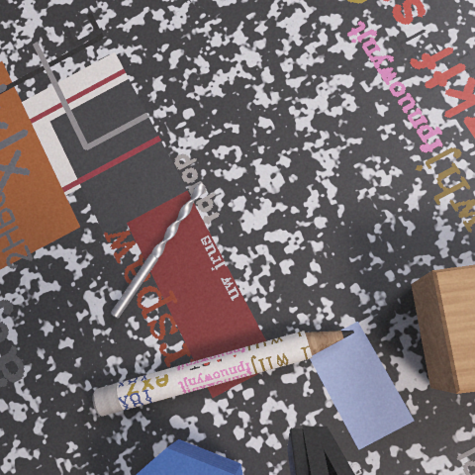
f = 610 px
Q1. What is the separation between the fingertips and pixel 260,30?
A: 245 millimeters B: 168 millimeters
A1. B

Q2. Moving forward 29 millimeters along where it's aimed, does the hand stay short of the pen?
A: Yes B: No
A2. A

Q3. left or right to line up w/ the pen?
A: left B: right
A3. B

